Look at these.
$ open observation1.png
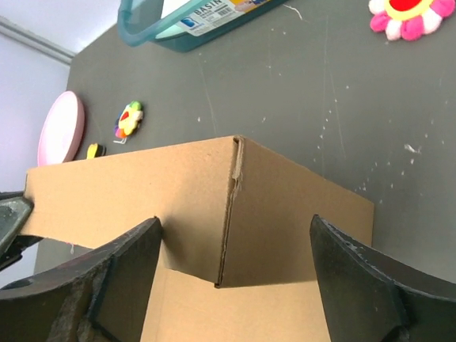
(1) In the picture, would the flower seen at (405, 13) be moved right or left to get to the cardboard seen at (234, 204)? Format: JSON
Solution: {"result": "left"}
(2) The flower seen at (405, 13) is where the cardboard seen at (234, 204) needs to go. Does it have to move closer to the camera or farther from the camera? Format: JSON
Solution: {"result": "farther"}
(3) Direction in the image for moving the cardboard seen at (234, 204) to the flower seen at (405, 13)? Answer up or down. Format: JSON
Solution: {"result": "up"}
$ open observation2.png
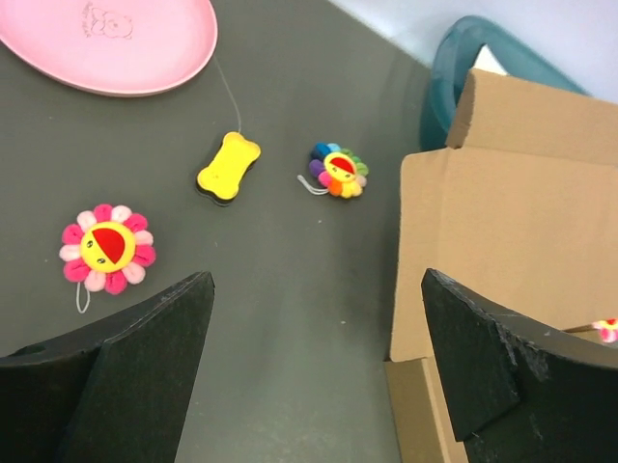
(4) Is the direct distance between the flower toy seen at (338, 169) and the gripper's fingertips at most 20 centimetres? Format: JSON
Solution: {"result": false}
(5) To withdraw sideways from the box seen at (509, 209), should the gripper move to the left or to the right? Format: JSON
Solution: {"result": "left"}
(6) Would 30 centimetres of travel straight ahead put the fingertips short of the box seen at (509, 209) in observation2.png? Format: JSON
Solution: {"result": false}
